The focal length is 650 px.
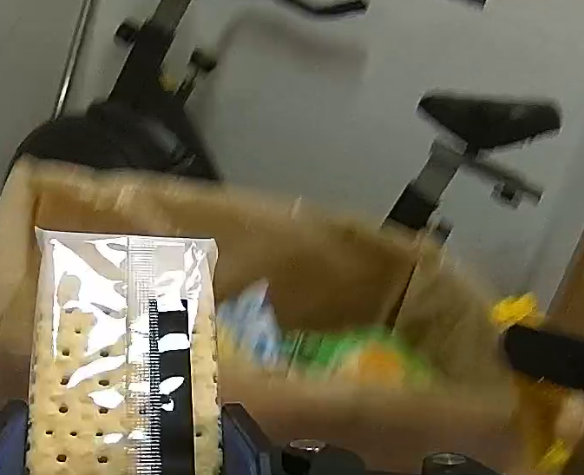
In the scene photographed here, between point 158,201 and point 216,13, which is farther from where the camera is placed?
point 216,13

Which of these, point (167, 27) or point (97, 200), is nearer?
point (97, 200)

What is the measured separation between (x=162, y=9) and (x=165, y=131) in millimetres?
279

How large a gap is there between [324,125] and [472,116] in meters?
0.579

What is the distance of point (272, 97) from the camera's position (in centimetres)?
165.3

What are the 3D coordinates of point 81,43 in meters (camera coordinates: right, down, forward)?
(-0.584, -0.561, 1.748)

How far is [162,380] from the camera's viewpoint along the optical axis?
0.451 ft

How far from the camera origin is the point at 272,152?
167.6 centimetres

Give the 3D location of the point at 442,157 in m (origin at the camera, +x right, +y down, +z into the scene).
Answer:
(0.290, -0.150, 1.222)

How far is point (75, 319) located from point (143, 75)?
1382 millimetres

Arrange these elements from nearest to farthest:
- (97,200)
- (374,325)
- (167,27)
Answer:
(97,200) < (374,325) < (167,27)

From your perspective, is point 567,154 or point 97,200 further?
point 567,154

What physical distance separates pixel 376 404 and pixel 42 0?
1.597 m

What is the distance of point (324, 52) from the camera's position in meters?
1.590

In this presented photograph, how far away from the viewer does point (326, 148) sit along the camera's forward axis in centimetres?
162.9

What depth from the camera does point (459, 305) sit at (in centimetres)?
39.4

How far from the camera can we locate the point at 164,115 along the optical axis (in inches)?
56.53

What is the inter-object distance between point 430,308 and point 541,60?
1.250 metres

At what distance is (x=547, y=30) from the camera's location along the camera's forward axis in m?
1.445

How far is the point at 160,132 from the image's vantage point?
56.00 inches

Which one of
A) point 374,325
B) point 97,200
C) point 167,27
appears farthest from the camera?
point 167,27

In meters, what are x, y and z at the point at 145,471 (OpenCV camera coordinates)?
(-0.029, 0.048, 0.126)

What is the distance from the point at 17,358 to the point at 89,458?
0.339 ft
